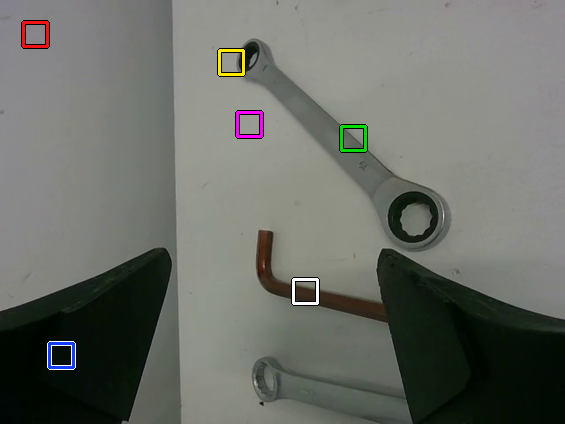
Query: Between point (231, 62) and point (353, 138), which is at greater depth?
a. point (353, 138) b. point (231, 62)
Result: b
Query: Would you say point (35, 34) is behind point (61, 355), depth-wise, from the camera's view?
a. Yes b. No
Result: a
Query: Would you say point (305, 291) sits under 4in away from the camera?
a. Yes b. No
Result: b
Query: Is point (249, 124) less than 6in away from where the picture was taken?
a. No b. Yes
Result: a
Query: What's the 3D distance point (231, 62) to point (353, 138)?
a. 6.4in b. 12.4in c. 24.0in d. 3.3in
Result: a
